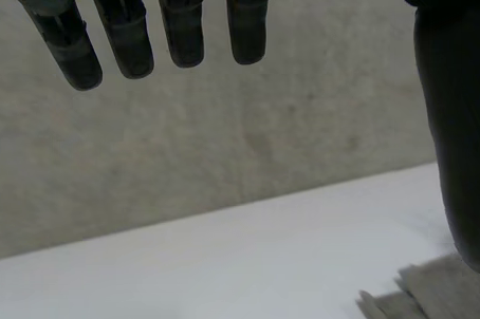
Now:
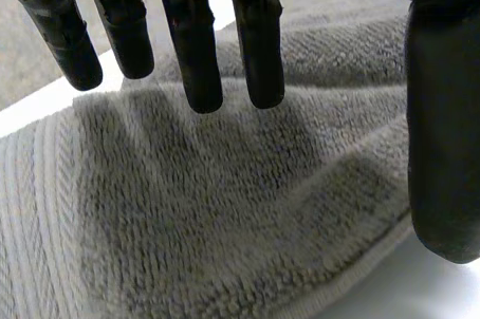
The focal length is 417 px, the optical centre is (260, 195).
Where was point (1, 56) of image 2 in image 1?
[70, 202]
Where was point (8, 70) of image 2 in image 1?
[71, 215]
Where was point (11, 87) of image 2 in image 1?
[66, 230]
